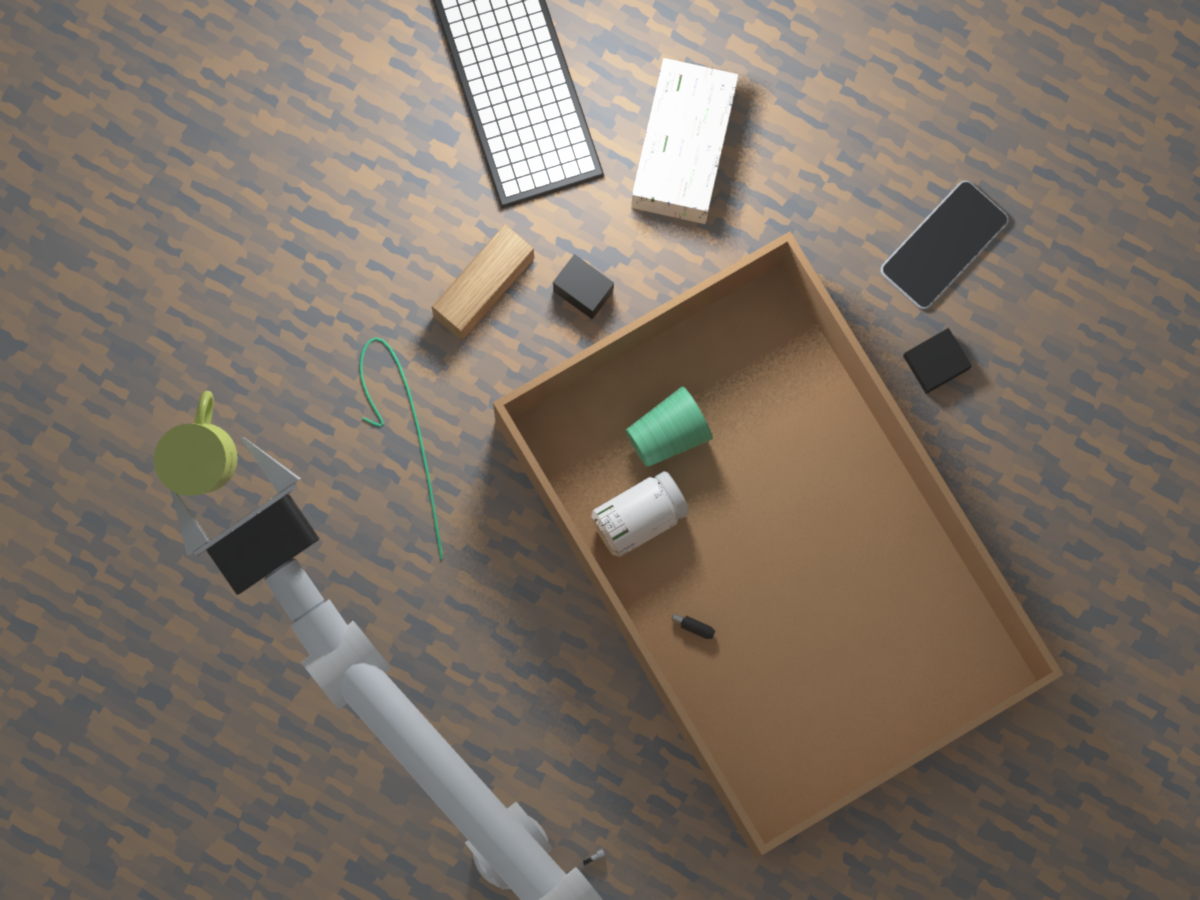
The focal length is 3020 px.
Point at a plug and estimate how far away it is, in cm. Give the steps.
Pixel: (694, 626)
Endpoints: (672, 616), (713, 634)
Span in pixels = √((713 - 672)² + (634 - 616)²) = 45 px
True span ≈ 5.3 cm
Depth = focal length × true span / span in pixels = 3020 × 5.3 / 45 = 355.7 cm
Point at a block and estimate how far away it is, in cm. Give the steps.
Pixel: (583, 286)
Endpoints: (561, 270), (604, 302)
Span in pixels = √((604 - 561)² + (302 - 270)²) = 54 px
True span ≈ 6.4 cm
Depth = focal length × true span / span in pixels = 3020 × 6.4 / 54 = 357.9 cm
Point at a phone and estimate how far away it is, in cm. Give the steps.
Pixel: (944, 245)
Endpoints: (900, 291), (988, 198)
Span in pixels = √((988 - 900)² + (291 - 198)²) = 128 px
True span ≈ 15.7 cm
Depth = focal length × true span / span in pixels = 3020 × 15.7 / 128 = 370.4 cm
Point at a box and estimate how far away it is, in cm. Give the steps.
Pixel: (937, 360)
Endpoints: (914, 374), (960, 347)
Span in pixels = √((960 - 914)² + (374 - 347)²) = 53 px
True span ≈ 6.4 cm
Depth = focal length × true span / span in pixels = 3020 × 6.4 / 53 = 364.7 cm
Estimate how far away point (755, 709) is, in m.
3.54
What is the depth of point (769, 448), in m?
3.59
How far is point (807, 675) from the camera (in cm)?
354.4
